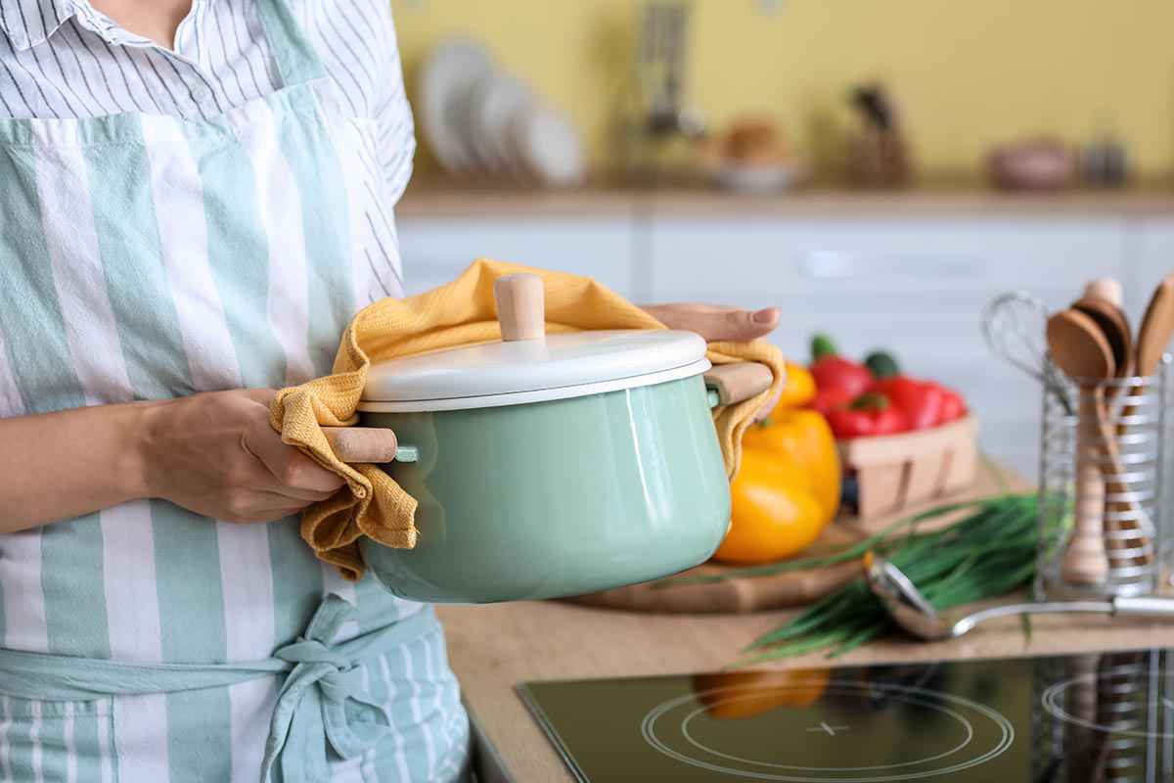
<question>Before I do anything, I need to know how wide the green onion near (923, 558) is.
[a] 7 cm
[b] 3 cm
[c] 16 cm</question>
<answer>a</answer>
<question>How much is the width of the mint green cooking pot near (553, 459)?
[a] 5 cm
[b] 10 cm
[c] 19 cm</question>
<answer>c</answer>
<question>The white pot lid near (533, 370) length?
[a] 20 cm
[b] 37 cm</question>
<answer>a</answer>
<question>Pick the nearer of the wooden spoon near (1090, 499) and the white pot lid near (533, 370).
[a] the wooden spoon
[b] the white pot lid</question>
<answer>b</answer>
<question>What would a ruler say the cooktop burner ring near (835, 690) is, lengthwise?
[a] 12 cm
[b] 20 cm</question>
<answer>b</answer>
